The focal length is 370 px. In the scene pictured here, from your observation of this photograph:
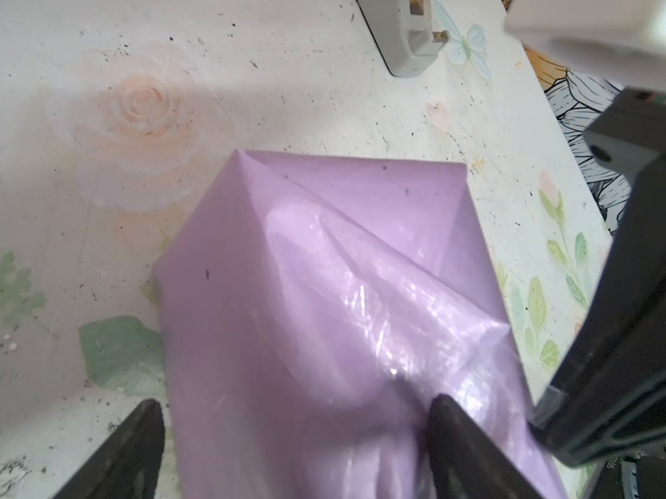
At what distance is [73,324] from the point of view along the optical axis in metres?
0.164

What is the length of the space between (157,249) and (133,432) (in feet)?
0.416

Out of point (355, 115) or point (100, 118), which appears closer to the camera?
point (100, 118)

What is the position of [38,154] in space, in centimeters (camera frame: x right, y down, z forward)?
(-14.3, -4.3, 16.6)

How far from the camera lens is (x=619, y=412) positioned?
4.44 inches

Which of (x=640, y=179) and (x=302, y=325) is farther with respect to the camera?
(x=640, y=179)

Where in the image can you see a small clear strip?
(547,400)

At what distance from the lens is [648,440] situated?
0.120 metres

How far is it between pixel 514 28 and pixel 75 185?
0.628ft

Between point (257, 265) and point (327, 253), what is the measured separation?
0.018 meters

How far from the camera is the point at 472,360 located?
0.368 feet

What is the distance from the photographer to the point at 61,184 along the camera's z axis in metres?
0.170

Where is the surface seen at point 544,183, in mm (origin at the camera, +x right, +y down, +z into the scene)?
(260, -80, 488)

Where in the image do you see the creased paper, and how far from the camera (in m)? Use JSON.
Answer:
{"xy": [326, 292], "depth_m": 0.092}

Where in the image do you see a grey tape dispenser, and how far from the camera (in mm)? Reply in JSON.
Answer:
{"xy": [398, 1], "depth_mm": 322}

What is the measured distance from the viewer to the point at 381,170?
115 mm

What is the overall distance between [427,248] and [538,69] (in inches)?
25.39

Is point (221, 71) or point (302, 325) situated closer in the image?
point (302, 325)

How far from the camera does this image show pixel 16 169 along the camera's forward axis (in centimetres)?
15.9

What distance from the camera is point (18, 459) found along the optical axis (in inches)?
5.72
